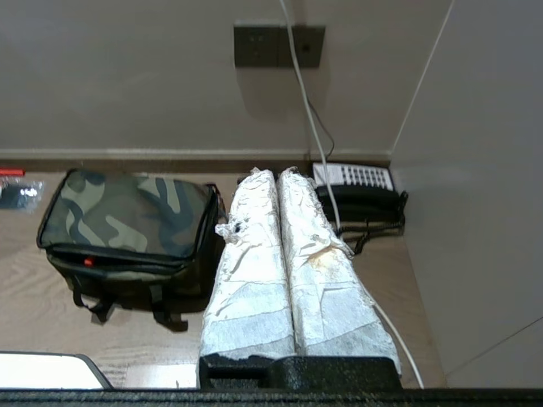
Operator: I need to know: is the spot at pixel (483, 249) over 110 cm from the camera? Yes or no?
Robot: no
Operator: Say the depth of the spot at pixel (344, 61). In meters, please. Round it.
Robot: Maybe 0.77 m.
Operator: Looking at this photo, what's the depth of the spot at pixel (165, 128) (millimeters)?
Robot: Approximately 886 mm.
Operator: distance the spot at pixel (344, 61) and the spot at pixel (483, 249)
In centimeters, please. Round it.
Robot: Just about 44 cm.
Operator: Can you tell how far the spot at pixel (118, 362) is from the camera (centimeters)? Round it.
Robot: About 68 cm.
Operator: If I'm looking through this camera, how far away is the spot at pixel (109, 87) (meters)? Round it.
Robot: About 0.79 m from the camera.
